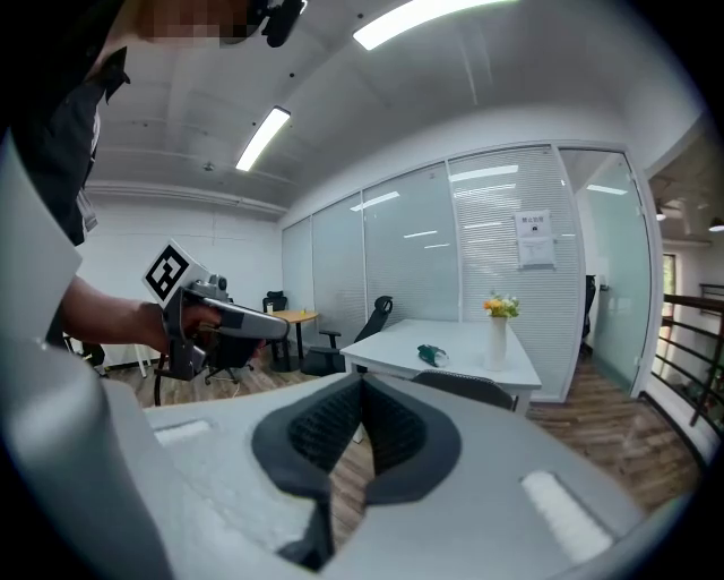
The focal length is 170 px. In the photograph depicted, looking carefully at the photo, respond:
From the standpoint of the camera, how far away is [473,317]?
4.718 feet

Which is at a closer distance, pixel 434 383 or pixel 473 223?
pixel 434 383

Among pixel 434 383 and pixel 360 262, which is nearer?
pixel 434 383

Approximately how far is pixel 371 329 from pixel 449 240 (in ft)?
3.779

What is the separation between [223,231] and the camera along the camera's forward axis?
8.565 feet

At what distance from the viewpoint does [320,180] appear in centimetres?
260.5

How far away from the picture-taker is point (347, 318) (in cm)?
238.3

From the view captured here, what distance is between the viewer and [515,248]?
118.3cm

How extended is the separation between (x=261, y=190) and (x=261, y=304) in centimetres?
246.1

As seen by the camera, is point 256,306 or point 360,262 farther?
point 256,306

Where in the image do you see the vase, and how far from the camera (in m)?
(497, 341), 0.593 m

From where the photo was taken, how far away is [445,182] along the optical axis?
150.0cm

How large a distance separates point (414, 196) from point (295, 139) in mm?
2439

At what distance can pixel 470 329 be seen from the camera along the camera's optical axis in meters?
1.245

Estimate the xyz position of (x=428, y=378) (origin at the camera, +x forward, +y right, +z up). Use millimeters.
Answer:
(612, 251, -350)

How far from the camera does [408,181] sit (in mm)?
1727

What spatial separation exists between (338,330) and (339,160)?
2.701 metres

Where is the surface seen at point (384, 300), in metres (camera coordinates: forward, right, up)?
(1.564, 0.176, -0.088)
